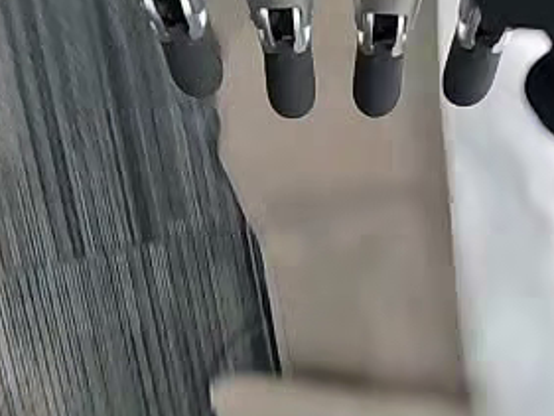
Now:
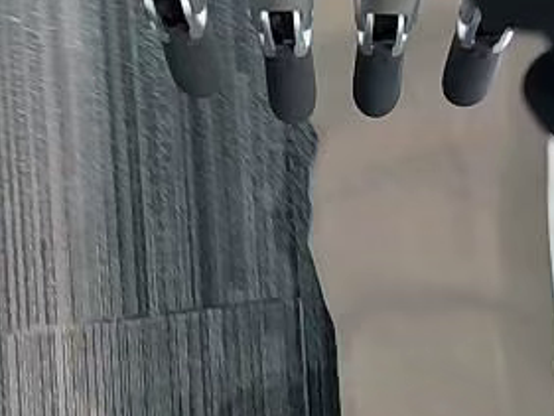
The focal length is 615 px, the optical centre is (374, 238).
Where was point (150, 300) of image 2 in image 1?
[85, 239]
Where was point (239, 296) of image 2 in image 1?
[180, 227]
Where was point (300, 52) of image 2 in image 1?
on the gripper
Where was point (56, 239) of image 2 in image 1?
out of view
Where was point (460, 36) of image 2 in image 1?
on the gripper
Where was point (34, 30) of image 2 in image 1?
out of view
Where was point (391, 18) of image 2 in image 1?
on the gripper
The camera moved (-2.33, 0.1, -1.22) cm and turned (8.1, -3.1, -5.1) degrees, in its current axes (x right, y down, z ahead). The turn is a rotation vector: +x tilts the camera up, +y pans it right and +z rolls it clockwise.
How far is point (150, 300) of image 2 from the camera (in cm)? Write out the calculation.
In image 1: (85, 239)
Lens distortion: small
Corrected for the turn = (85, 239) rotated by (-8.1, 3.1, 5.1) degrees = (120, 301)
Disparity in x = 120 - 150 = -30 px
Pixels from centre = 120 - 374 = -254 px
Depth = (focal length * move right - pixels from centre * move ahead) / disparity = (615 * (-2.33) - (-254) * (-1.22)) / (-30) = (-1432.95 - 309.88) / (-30) = -1742.83 / (-30) = 58.1 cm
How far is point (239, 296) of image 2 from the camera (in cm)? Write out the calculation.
In image 1: (180, 227)
Lens distortion: small
Corrected for the turn = (180, 227) rotated by (-8.1, 3.1, 5.1) degrees = (213, 298)
Disparity in x = 213 - 239 = -26 px
Pixels from centre = 213 - 374 = -161 px
Depth = (focal length * move right - pixels from centre * move ahead) / disparity = (615 * (-2.33) - (-161) * (-1.22)) / (-26) = (-1432.95 - 196.42) / (-26) = -1629.37 / (-26) = 62.7 cm
